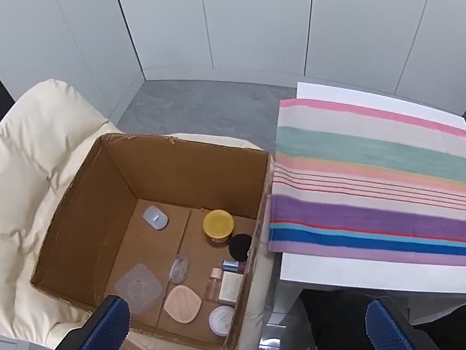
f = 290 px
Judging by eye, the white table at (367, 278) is 19.3 inches from the camera.
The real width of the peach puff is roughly 2.6 inches.
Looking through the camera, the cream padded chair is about 15.1 inches away.
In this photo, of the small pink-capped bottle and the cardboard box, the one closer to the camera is the cardboard box.
